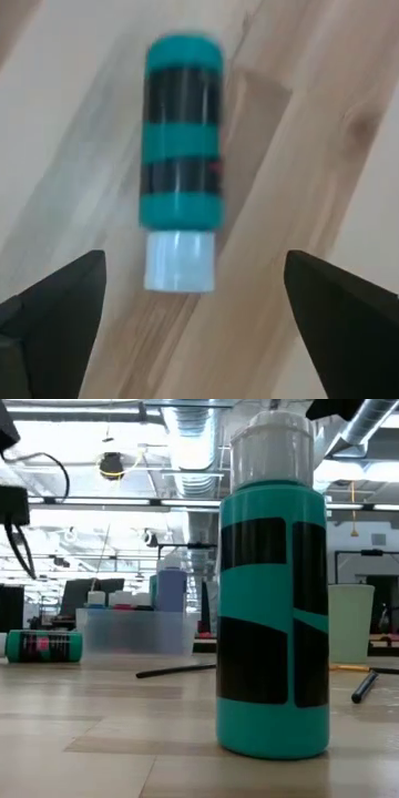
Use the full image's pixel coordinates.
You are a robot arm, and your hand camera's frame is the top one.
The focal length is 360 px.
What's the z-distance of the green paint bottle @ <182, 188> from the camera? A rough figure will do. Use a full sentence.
Measured from the camera, the green paint bottle @ <182, 188> is 0.13 meters away.
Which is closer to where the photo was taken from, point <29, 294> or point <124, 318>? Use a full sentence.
In the comparison between point <29, 294> and point <124, 318>, the closer to the camera is point <29, 294>.
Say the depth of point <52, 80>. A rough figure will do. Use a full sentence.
The z-distance from the camera to point <52, 80> is 0.17 meters.
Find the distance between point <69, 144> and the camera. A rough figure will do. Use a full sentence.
In camera coordinates, point <69, 144> has a depth of 0.16 meters.
